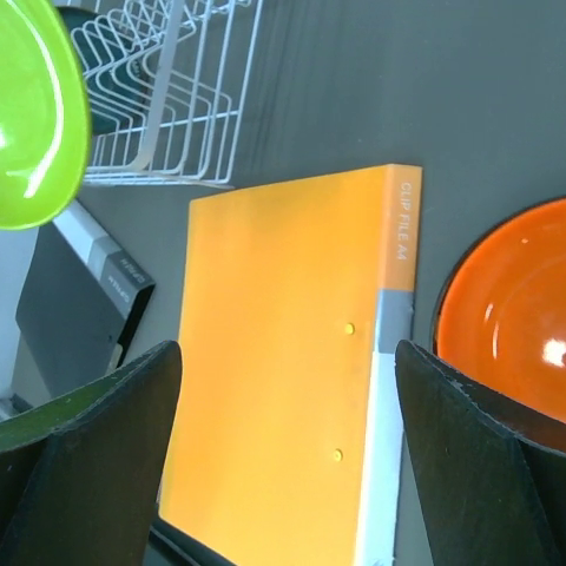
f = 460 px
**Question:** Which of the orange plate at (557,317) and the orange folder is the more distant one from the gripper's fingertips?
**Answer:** The orange folder.

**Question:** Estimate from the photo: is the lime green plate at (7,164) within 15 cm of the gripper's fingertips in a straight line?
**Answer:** No.

